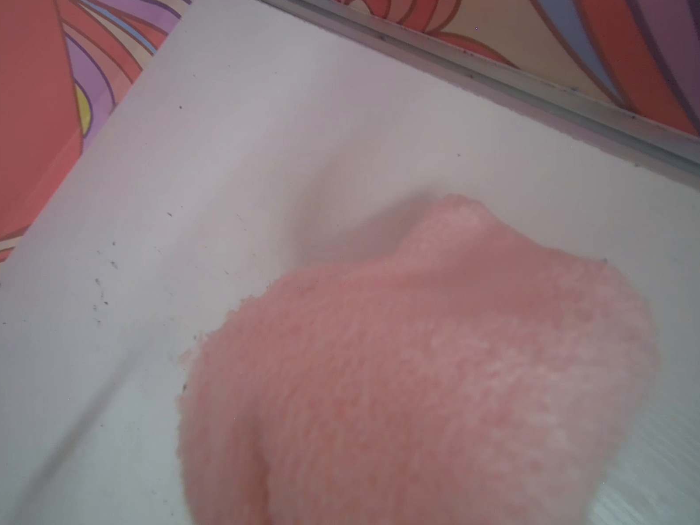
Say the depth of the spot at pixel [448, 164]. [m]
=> 0.194 m.
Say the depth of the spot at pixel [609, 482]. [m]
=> 0.139 m.
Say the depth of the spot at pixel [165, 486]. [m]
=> 0.197 m.
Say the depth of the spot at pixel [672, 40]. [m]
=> 0.171 m.
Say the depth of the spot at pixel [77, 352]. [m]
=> 0.252 m.
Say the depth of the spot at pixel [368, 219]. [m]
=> 0.201 m.
